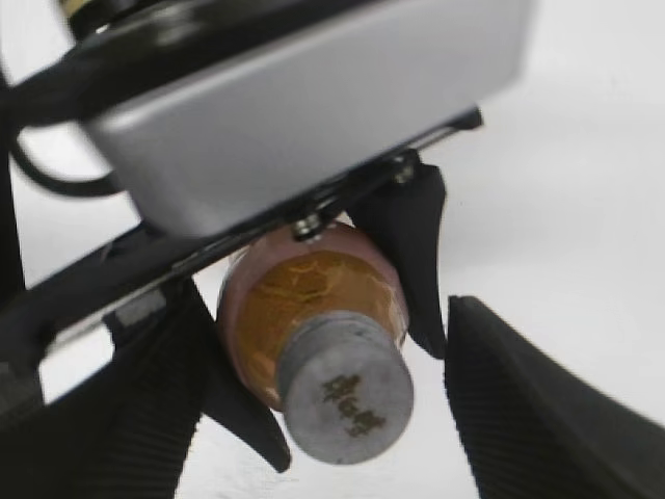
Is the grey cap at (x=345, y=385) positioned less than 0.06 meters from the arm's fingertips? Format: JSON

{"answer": true}

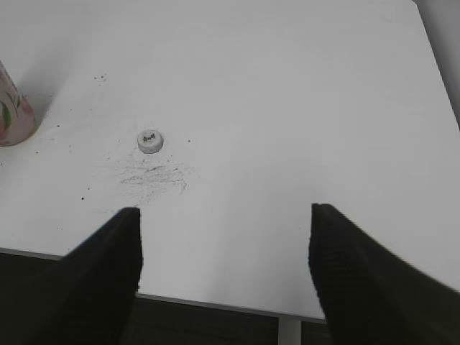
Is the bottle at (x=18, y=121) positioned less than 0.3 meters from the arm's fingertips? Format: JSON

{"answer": false}

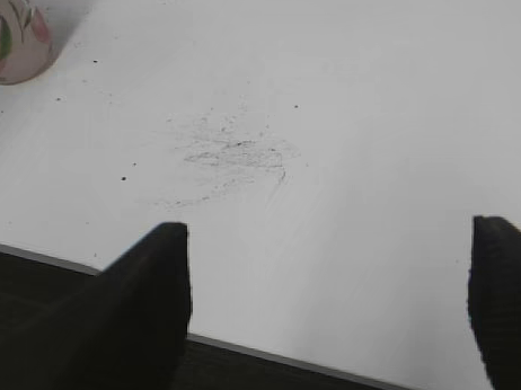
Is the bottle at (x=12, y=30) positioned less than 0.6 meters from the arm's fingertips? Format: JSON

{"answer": true}

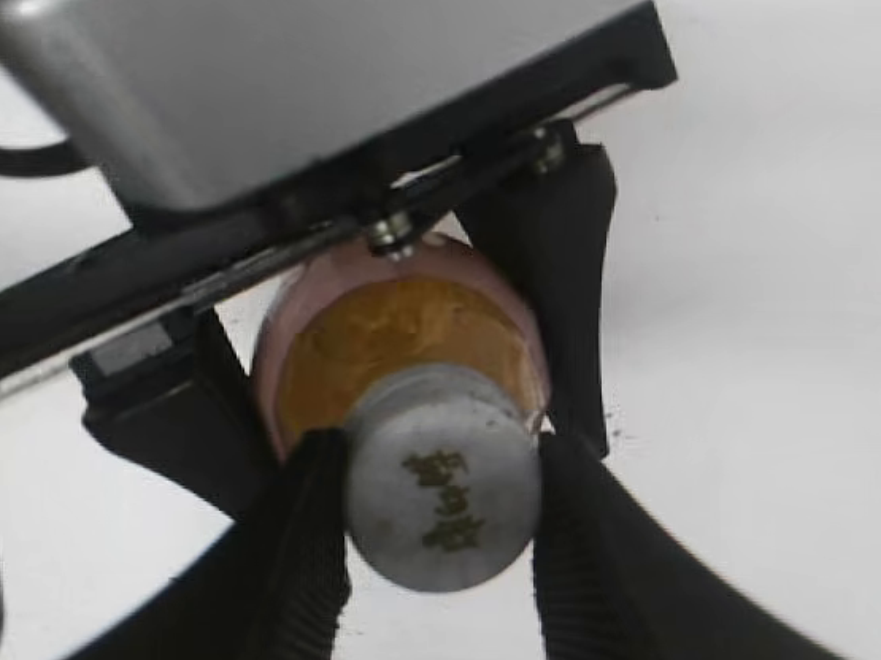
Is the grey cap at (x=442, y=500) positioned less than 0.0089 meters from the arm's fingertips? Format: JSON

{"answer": false}

